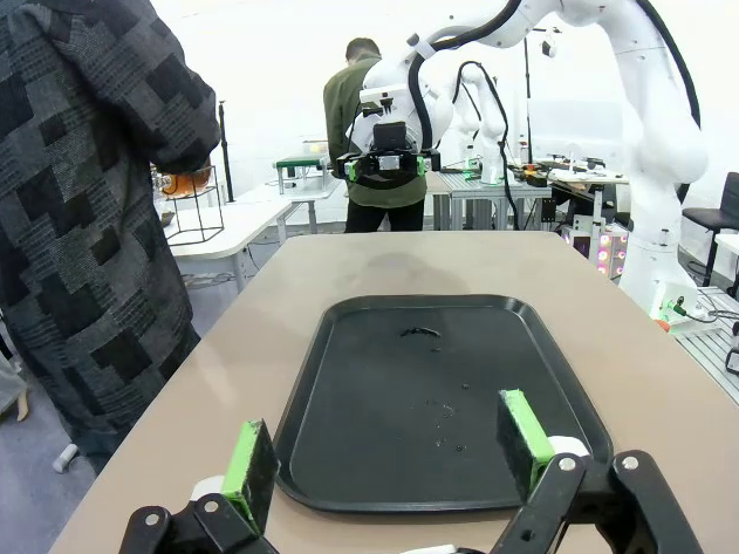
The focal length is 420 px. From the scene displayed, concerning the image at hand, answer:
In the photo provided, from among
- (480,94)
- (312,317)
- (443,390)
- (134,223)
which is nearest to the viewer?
(443,390)

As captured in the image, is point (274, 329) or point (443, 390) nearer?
point (443, 390)

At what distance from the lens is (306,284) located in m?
0.657

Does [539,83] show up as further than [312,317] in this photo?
Yes

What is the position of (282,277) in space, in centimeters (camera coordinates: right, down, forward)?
(-14.3, 0.0, 69.2)

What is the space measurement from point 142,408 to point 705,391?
0.642 m

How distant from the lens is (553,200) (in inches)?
91.72

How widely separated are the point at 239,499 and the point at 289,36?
364.1 cm

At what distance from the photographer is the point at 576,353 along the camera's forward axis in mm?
429

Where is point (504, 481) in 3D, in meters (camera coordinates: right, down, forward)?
(0.099, 0.149, 0.275)

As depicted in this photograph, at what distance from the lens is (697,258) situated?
2.690 meters

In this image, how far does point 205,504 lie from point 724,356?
2.795ft

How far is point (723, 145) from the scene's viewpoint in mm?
2228

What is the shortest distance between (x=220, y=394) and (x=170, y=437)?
75 millimetres

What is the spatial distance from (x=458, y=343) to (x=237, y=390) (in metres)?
0.243

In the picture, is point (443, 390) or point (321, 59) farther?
point (321, 59)

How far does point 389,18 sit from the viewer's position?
296.2 centimetres

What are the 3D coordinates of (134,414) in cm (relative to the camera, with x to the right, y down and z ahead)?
(-29.1, 16.8, 45.0)

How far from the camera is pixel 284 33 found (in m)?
3.047

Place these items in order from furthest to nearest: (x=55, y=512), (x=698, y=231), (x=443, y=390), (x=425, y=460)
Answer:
(x=698, y=231) → (x=55, y=512) → (x=443, y=390) → (x=425, y=460)

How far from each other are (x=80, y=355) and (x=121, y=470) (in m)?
0.174

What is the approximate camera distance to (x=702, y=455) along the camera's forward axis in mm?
256

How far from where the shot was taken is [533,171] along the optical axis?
235.0 cm
